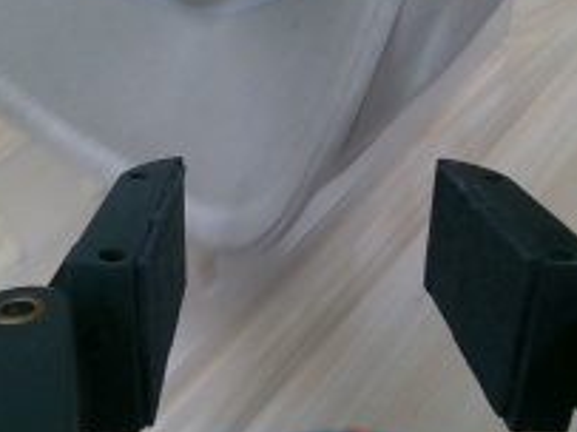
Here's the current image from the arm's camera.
Between pixel (447,262) and pixel (353,174), the nearer to the camera turns out to be pixel (447,262).
From the lens, pixel (265,416) is about 20.5 centimetres away.
Between pixel (447,262) and pixel (18,373), the distance is 7.3 centimetres.
Judging by eye, pixel (268,299) is 23.1 centimetres from the camera.
Pixel (100,297) lies at roughly 7.9 centimetres from the camera.
Pixel (18,373) has a depth from the camera of 6.2 centimetres.
From where the picture was taken, pixel (487,100) is about 27.9 centimetres away.
